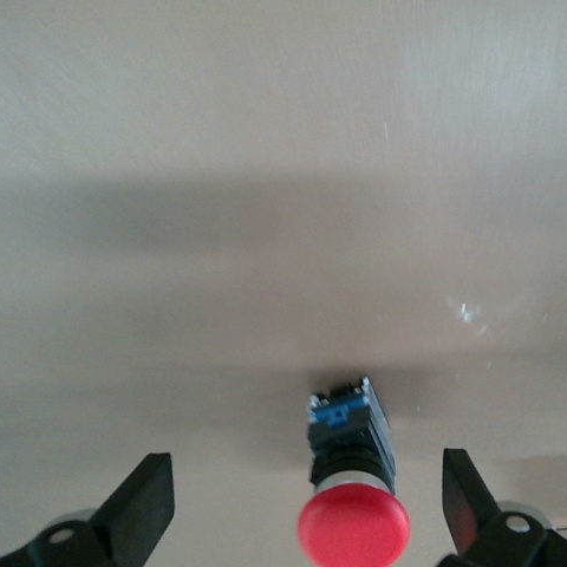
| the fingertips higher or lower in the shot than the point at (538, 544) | Higher. |
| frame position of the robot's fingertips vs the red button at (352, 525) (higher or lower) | Higher. |
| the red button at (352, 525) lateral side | Right. |
